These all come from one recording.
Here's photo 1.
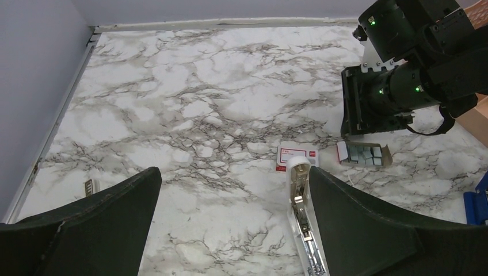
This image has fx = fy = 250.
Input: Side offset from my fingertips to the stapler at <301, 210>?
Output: 0.084 m to the right
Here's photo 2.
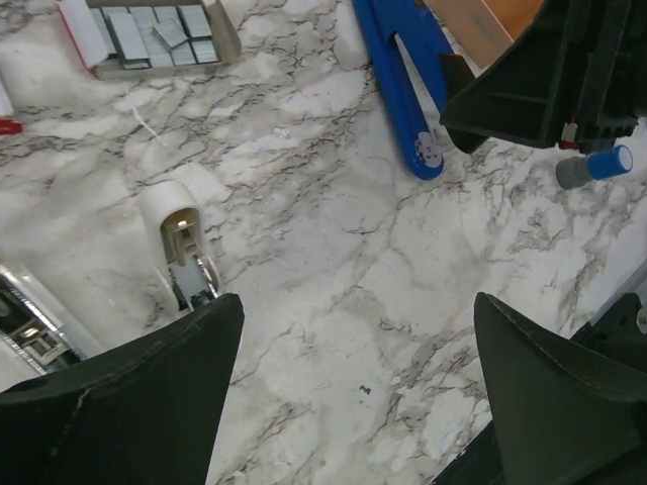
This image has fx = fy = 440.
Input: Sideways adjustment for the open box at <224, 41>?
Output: 0.085 m to the left
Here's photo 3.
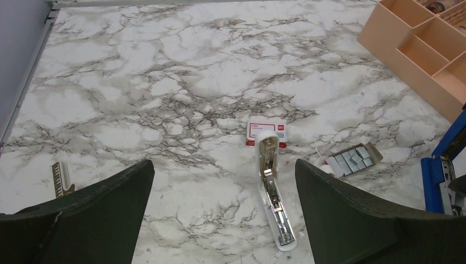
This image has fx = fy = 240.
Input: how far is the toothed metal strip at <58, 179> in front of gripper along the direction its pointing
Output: 0.107 m
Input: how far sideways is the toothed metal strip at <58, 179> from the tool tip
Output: 0.271 m to the left
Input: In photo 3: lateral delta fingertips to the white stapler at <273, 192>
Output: 0.062 m to the right
